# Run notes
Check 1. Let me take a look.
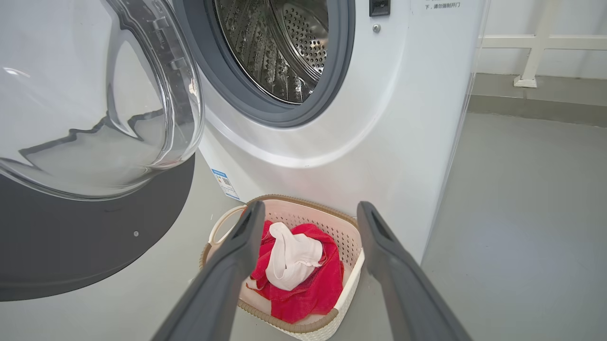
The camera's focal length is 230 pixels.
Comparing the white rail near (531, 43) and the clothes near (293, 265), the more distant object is the white rail.
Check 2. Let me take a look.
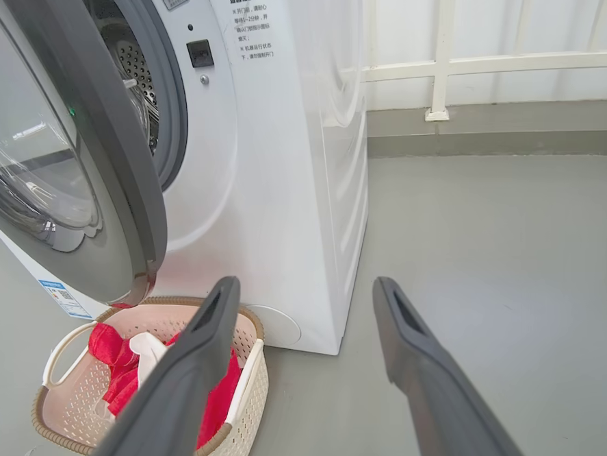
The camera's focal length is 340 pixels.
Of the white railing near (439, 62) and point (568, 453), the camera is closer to point (568, 453).
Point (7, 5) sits 7.1 inches from the camera.
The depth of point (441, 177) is 40.9 inches.
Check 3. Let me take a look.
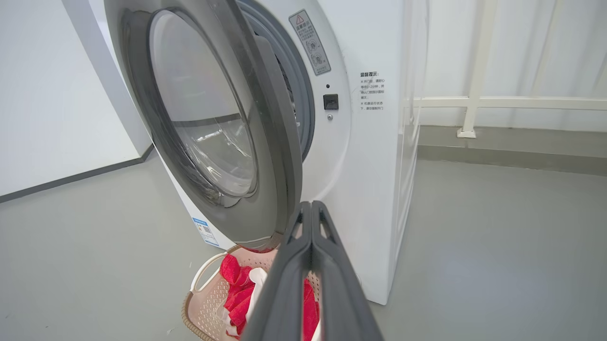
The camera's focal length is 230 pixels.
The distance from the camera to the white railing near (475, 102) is 40.1 inches.
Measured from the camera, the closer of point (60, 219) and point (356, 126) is point (356, 126).
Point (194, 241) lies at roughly 34.6 inches from the camera.
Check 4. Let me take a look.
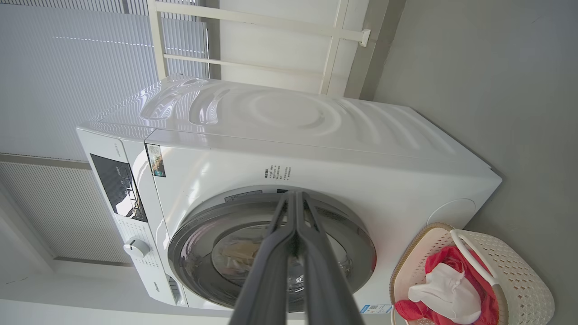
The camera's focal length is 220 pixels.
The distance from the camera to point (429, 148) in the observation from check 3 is 42.8 inches.
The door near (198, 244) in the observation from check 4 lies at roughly 18.9 inches from the camera.
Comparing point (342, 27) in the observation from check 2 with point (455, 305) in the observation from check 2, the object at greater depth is point (455, 305) in the observation from check 2.
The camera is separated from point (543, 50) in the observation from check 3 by 33.9 inches.
